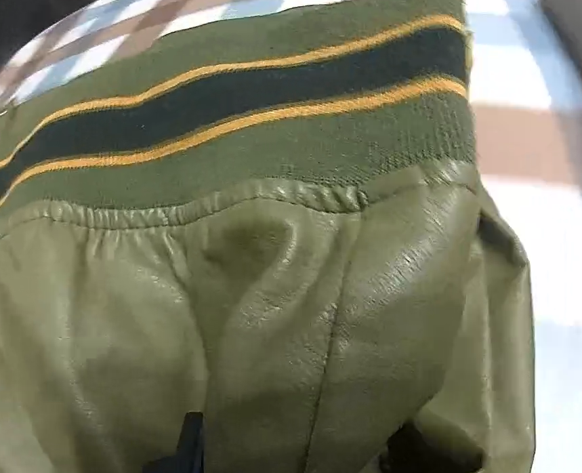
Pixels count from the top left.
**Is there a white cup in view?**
No, there is no white cup in view.

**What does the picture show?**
An olive green, leather-like garment with a striped ribbed band lies on a checked cloth.

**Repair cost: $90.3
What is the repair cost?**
$90.3

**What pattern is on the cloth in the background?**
Checks in white, brown and blue

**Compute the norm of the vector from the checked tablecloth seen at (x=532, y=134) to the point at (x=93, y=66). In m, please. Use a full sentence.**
From the checked tablecloth seen at (x=532, y=134) to the point at (x=93, y=66) it is 0.397m.

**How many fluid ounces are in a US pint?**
There are 16 US fluid ounces in a US pint.

